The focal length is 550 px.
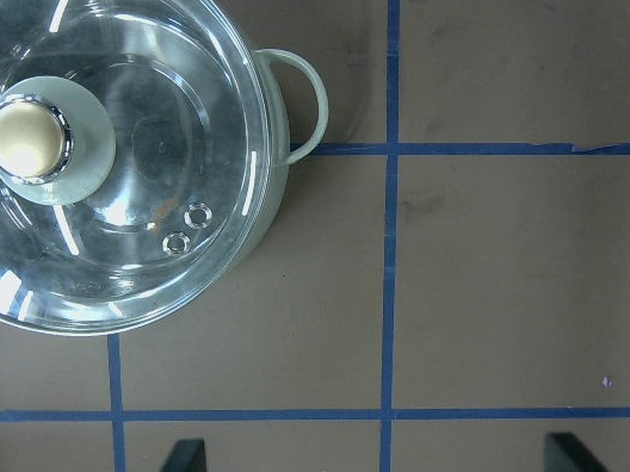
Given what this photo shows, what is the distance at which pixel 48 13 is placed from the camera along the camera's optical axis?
0.361 meters

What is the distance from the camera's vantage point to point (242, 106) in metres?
0.344

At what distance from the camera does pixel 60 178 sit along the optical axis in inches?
11.23

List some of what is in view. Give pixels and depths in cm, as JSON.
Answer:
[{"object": "lid", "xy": [125, 219], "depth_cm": 37.0}]

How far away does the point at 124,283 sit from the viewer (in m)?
0.366

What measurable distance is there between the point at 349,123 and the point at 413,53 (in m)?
0.077

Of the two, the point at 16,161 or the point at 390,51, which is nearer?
the point at 16,161

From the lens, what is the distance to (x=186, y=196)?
0.371m

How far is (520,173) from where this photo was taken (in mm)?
461

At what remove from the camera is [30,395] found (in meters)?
0.504

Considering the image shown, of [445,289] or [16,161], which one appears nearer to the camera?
[16,161]

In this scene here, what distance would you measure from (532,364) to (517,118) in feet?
0.713

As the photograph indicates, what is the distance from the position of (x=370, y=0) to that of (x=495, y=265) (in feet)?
0.803

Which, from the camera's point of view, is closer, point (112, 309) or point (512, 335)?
point (112, 309)

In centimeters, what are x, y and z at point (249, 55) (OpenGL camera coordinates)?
(-3.8, 10.6, -32.4)

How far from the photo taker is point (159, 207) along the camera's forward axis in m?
0.371

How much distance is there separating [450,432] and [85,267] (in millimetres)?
343

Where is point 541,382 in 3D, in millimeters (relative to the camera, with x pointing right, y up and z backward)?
(204, -132, -490)
